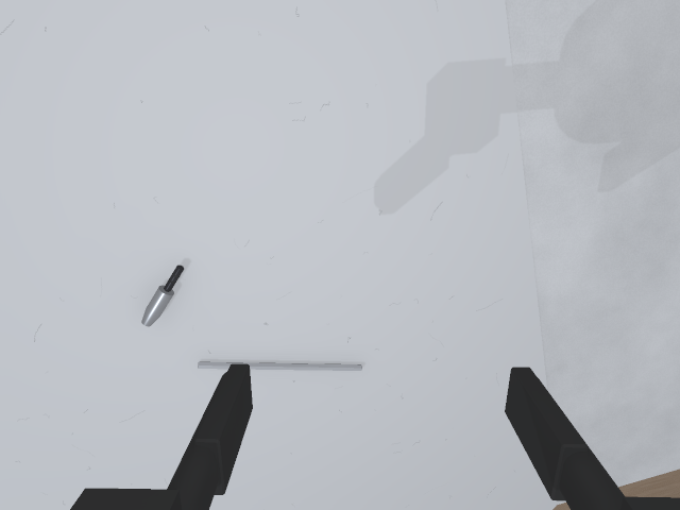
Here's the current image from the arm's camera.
Is the plug at pixel [160, 299] out past 40 cm from the camera?
No
distance from camera to pixel [669, 254], in centimeters?
That's 23.0 cm.
Pixel [64, 256] and pixel [438, 405]: which one is nearer to the camera?
The closer one is pixel [64, 256].
How far off is pixel [268, 86] from whoever took this picture, in centimeters?
17.4 cm or so.
I'm wondering how far pixel [64, 256] is from the plug at pixel [160, 299]. I need it in centimeters.
~4.6 cm
need distance pixel [294, 284] to pixel [669, 254]
I need it in centimeters.
I get 20.5 cm.
What's the distance between pixel [16, 288] and pixel [438, 405], in centimeters?
Best guess: 22.3 cm.
